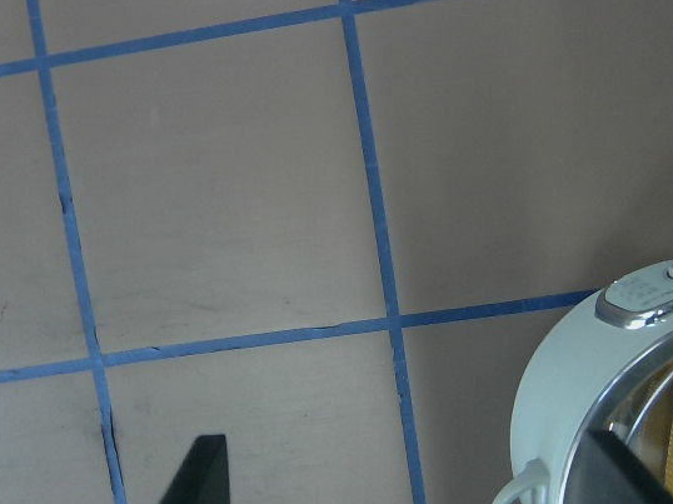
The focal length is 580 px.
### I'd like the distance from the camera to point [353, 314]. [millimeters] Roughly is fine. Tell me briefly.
Depth: 444 millimeters.

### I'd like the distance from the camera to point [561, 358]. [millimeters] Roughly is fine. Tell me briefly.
Depth: 362 millimeters.

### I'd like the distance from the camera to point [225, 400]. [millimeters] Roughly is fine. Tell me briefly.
Depth: 461 millimeters.

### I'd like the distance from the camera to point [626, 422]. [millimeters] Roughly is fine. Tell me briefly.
Depth: 321 millimeters.

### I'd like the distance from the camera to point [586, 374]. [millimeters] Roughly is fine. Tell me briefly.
Depth: 327 millimeters.

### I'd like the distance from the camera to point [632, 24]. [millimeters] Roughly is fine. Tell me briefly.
Depth: 403 millimeters.

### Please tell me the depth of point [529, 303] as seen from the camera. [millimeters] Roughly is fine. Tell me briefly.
I'd estimate 429 millimeters.

